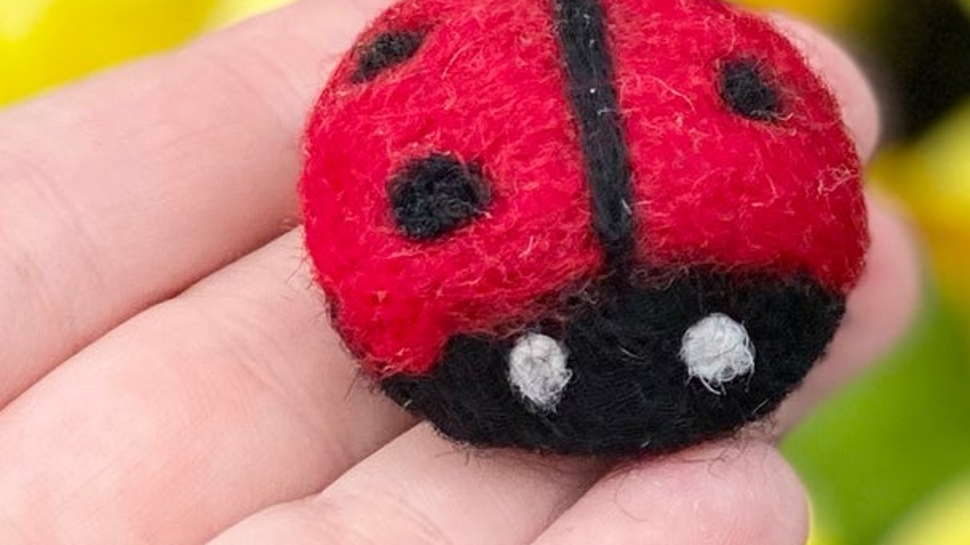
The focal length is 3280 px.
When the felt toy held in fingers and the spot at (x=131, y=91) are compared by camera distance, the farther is the spot at (x=131, y=91).
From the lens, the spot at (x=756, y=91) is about twenty-five centimetres away.
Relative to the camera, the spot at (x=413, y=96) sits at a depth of twenty-five centimetres.
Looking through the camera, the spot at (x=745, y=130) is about twenty-four centimetres away.
